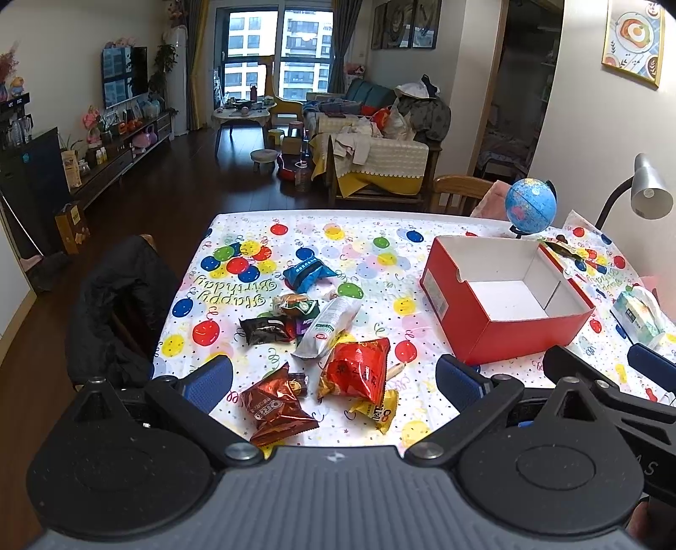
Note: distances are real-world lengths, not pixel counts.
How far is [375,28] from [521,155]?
252.4 centimetres

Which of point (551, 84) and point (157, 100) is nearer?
point (551, 84)

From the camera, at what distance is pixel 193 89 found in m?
3.682

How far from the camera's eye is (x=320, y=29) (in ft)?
11.963

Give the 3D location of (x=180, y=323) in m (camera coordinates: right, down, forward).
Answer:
(-0.249, 0.067, 0.465)

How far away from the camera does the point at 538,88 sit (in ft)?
8.762

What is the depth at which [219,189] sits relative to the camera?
8.322ft

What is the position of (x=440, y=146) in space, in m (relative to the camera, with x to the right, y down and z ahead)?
(0.790, -1.014, 2.120)

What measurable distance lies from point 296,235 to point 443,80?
213.1cm

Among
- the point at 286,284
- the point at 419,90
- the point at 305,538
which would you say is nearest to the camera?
the point at 305,538

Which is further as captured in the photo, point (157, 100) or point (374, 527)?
point (157, 100)

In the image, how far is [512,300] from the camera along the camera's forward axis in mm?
589

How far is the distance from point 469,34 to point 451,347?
2.286 metres

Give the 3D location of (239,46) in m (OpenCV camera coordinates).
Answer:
(-1.452, -3.598, 3.685)

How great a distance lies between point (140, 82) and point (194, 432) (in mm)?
4460

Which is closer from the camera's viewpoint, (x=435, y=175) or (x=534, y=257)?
(x=534, y=257)

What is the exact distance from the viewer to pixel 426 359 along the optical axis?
18.12 inches

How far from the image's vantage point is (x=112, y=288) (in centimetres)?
50.8

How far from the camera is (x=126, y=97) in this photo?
2.641 m

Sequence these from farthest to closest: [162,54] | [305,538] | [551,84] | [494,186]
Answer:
1. [162,54]
2. [551,84]
3. [494,186]
4. [305,538]

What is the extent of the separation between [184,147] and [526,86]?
4596 millimetres

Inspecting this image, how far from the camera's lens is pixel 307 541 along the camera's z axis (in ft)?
0.121

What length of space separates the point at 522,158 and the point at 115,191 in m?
4.476
